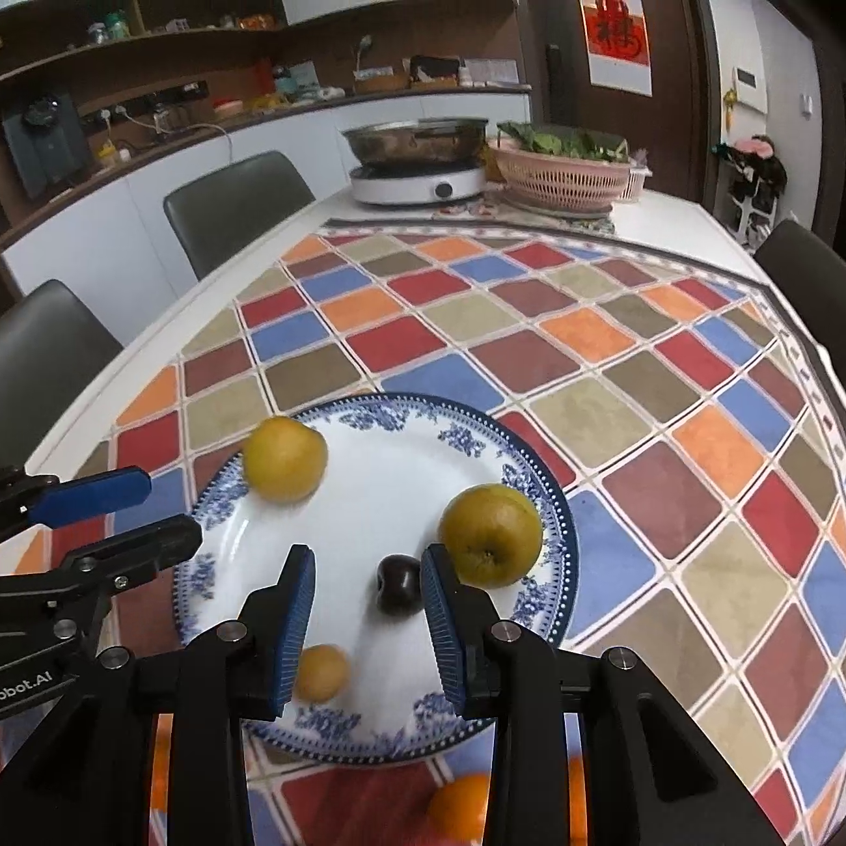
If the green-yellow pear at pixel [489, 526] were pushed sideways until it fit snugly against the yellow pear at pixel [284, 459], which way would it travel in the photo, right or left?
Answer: Left
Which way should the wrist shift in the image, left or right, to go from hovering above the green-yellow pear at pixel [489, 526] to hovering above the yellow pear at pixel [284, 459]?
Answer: Left
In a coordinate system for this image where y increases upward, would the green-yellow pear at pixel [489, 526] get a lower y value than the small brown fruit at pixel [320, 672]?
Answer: No
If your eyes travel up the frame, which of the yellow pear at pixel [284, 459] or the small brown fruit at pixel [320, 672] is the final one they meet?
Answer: The yellow pear
